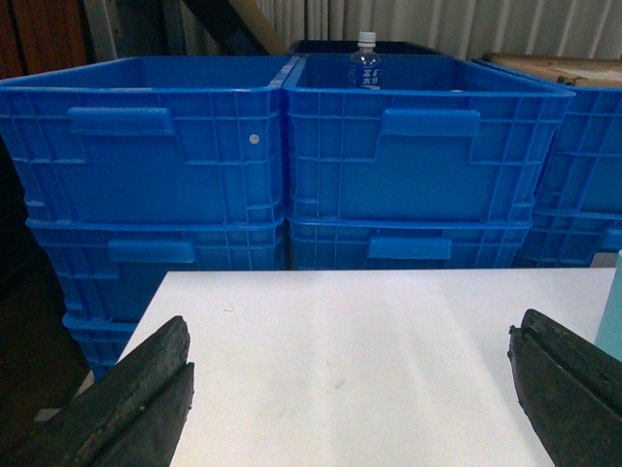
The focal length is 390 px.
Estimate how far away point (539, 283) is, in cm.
47.7
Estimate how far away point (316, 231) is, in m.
0.504
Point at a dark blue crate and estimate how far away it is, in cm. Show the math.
Pixel: (348, 243)
Opposite edges: (291, 244), (519, 247)
Apparent size = sqrt((519 - 291)**2 + (247 - 244)**2) = 228 px
Actual size ~ 30.3 cm
Distance from the camera = focal length * actual size / apparent size = 390 * 30.3 / 228 = 51.8 cm
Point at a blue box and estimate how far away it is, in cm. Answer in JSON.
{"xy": [111, 268], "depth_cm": 50.9}
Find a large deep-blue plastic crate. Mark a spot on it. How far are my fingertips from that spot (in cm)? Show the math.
Where the fingertips would meet: pixel (355, 331), depth ~ 10.0 cm
Large deep-blue plastic crate: pixel (445, 145), depth ~ 45.0 cm
Ahead = object depth - fingertip depth = 45.0 - 10.0 = 35.0 cm
Right of the fingertips ~ 13.4 cm
Down from the fingertips ~ -13.4 cm
Distance = sqrt(ahead**2 + right**2 + down**2) = sqrt(35.0**2 + 13.4**2 + (-13.4)**2) = 39.8 cm
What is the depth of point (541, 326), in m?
0.092
